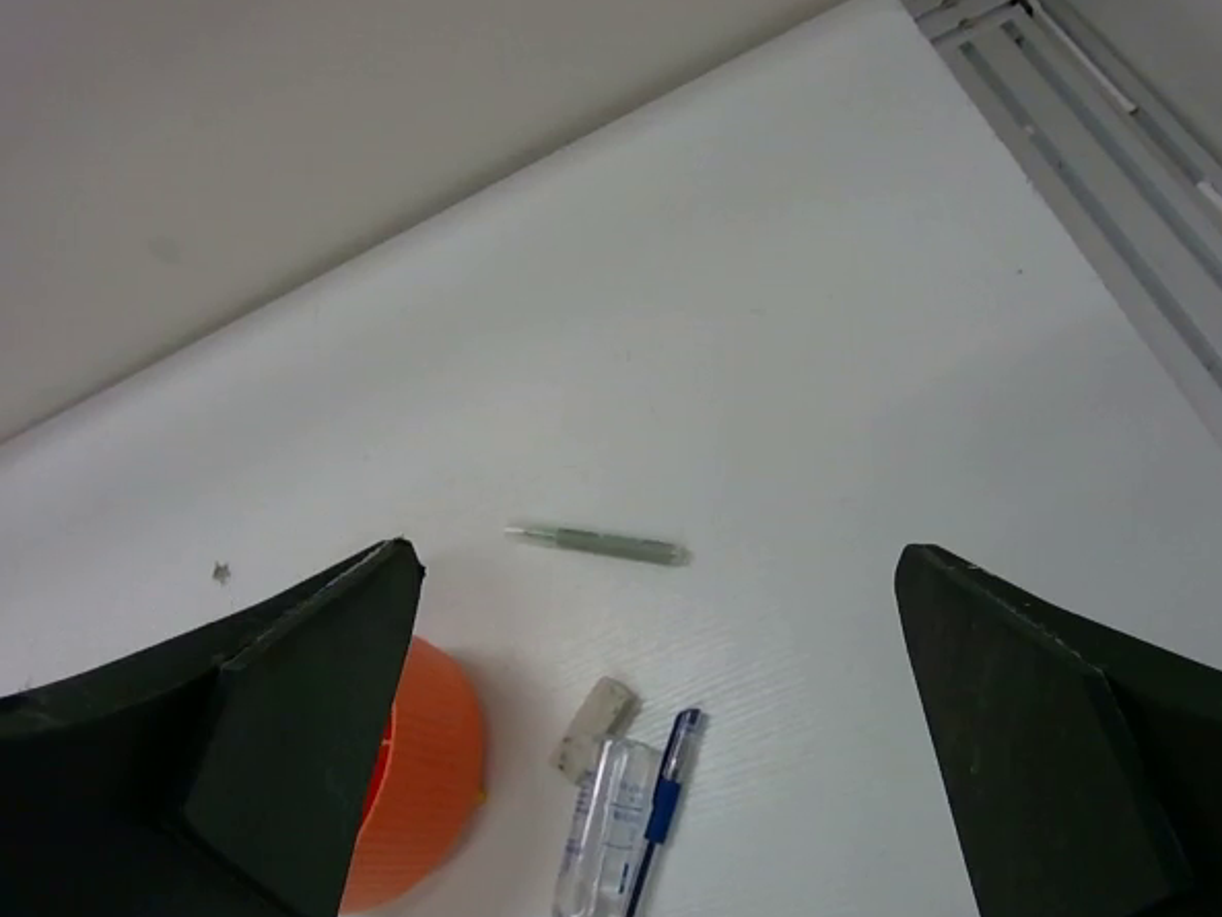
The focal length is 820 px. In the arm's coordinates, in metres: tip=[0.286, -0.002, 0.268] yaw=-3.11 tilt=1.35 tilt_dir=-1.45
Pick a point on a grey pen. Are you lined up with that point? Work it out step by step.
Grey pen: at (602, 542)
Going straight down, the gripper lands at: (882, 745)
Offset right in the picture ≈ -0.147 m
Offset up in the picture ≈ 0.122 m
Picture right, in the arm's axes = (cos(yaw), sin(yaw)) = (cos(-3.11), sin(-3.11)) = (-1.000, -0.032)
Picture up, in the arm's axes = (-sin(yaw), cos(yaw)) = (0.032, -1.000)
Move = offset right · picture right + offset up · picture up = -0.147 · (-1.000, -0.032) + 0.122 · (0.032, -1.000) = (0.151, -0.117) m
Target = tip + move = (0.286, -0.002) + (0.151, -0.117) = (0.437, -0.119) m
Length of the move = √(0.151² + (-0.117)²) = 0.191 m
Lined up (within 0.02 m)? 0.191 ≥ 0.02, so no
